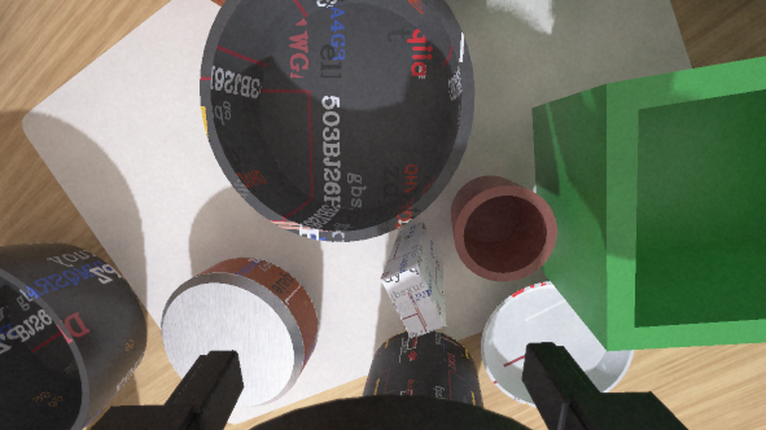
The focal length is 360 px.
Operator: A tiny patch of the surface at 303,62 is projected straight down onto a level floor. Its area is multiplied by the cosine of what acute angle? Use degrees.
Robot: 0
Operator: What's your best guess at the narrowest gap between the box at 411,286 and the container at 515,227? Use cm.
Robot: 1.3
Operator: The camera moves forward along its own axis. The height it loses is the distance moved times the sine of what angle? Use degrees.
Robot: 76
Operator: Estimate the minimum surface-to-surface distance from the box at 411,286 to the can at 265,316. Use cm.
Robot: 6.6
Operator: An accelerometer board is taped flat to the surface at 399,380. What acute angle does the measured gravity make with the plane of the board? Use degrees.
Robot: 0
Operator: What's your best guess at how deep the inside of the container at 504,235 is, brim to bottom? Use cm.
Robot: 4.6
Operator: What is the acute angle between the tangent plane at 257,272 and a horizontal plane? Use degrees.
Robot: 90
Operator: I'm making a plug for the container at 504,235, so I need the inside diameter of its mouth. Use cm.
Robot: 3.3
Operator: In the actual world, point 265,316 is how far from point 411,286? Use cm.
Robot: 9.6
